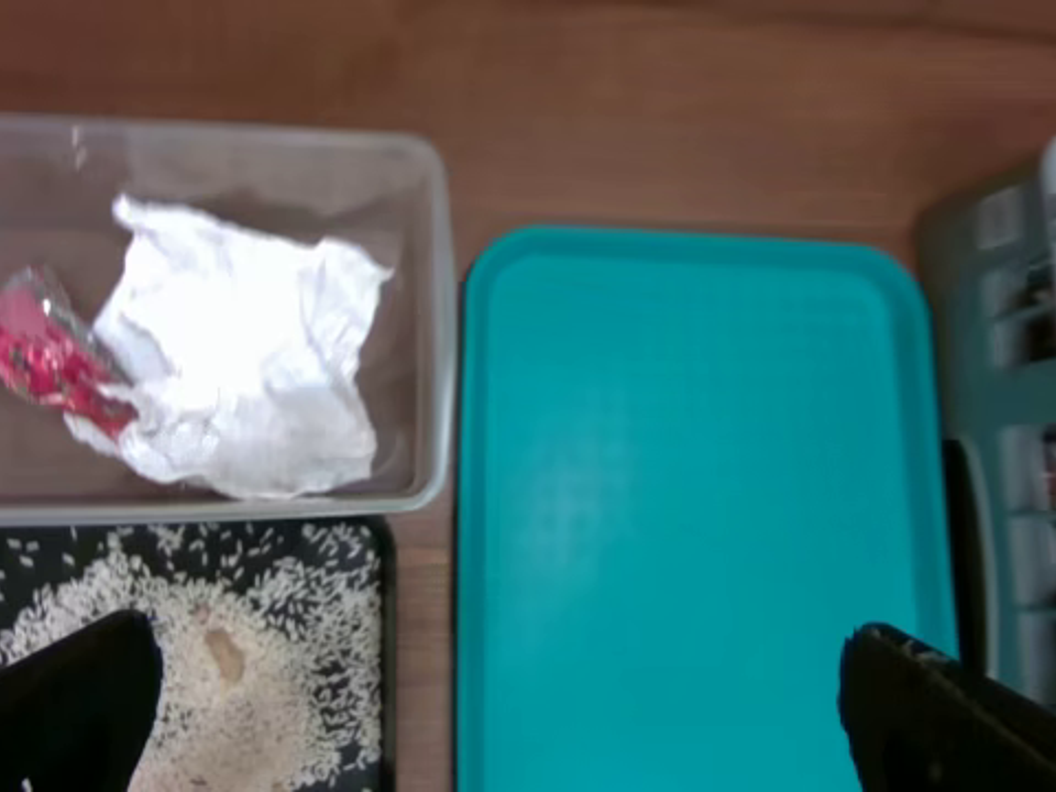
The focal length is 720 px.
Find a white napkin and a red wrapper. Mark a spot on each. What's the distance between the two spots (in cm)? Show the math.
White napkin: pixel (234, 317), depth ≈ 40.8 cm
Red wrapper: pixel (25, 333), depth ≈ 37.7 cm
Gap across the image ≈ 10.1 cm
Depth gap = 40.8 - 37.7 = 3.1 cm
Straight-line distance = √(gap across the image² + depth gap²) = √(10.1² + 3.1²) = 10.6 cm
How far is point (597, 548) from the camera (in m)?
0.431
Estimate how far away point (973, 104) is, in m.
0.530
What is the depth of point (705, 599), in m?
0.434
